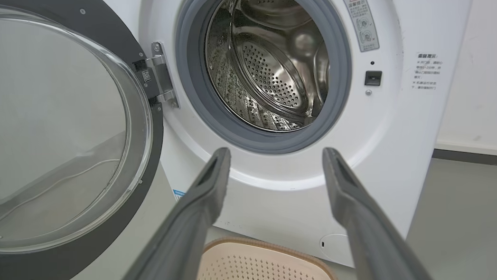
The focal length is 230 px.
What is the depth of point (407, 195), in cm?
40.8
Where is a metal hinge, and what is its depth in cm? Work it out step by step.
Position in the image: (150, 68)
Edges: (141, 81), (168, 74)
Apparent size = sqrt((168 - 141)^2 + (81 - 74)^2) = 28 px
Physical size: about 5.6 cm
Distance = focal length * physical size / apparent size = 230 * 5.6 / 28 = 46.0 cm
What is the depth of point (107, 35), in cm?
40.1
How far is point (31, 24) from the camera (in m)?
0.326
